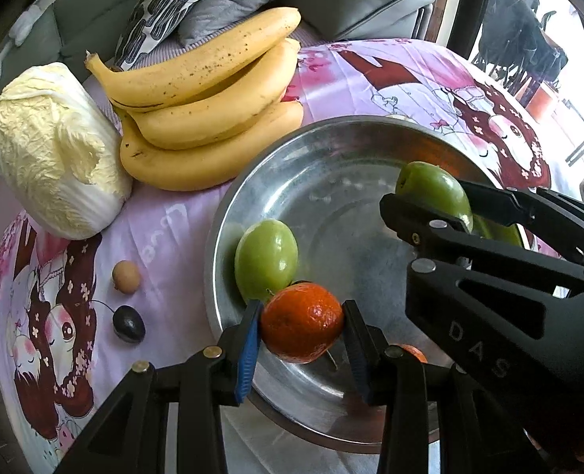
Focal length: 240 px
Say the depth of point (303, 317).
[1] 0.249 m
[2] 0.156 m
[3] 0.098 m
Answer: 3
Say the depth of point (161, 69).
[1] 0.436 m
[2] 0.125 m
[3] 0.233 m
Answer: 2
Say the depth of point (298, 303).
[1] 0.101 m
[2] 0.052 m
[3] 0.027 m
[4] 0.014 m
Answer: 1
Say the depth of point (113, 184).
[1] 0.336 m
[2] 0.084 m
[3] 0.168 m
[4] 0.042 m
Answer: 3
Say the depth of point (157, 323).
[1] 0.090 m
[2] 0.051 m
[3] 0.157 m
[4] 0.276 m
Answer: 3
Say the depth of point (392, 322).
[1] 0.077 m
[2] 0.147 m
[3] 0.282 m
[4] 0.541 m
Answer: 2
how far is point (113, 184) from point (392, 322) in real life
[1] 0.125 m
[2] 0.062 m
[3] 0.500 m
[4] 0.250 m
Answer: 4
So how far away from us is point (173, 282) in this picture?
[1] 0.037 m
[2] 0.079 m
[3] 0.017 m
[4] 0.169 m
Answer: 4
